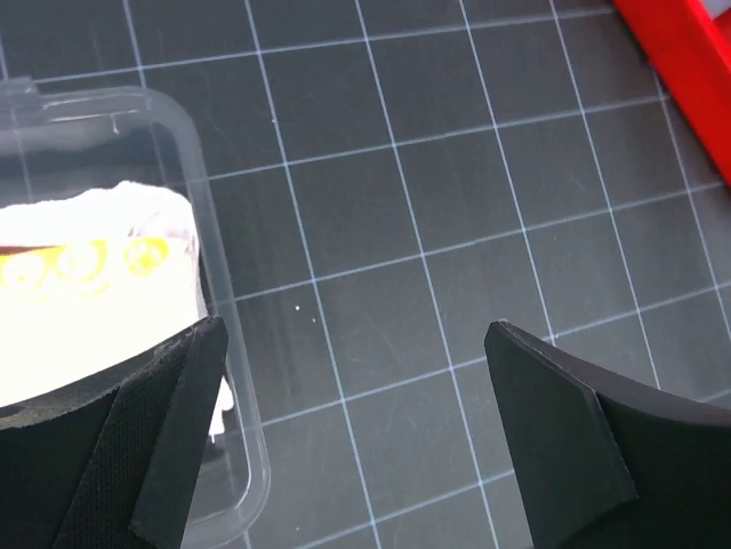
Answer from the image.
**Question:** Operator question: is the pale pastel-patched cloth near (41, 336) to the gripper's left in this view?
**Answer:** Yep

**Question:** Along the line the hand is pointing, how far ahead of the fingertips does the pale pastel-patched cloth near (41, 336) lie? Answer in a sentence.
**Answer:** Depth-wise, along the approach, the pale pastel-patched cloth near (41, 336) lies in front of the fingers by 7.5cm.

